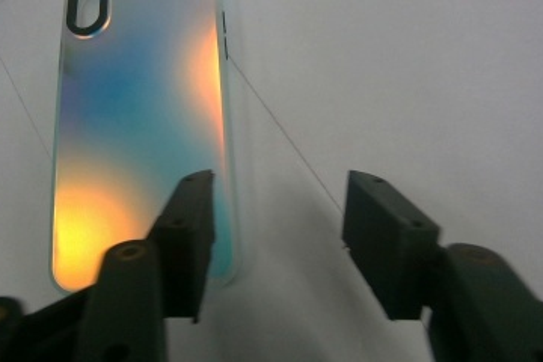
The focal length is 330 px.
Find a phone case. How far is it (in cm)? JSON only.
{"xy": [142, 127], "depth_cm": 14.1}
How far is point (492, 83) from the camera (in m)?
0.128
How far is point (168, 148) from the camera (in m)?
0.138
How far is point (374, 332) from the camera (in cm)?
11.5
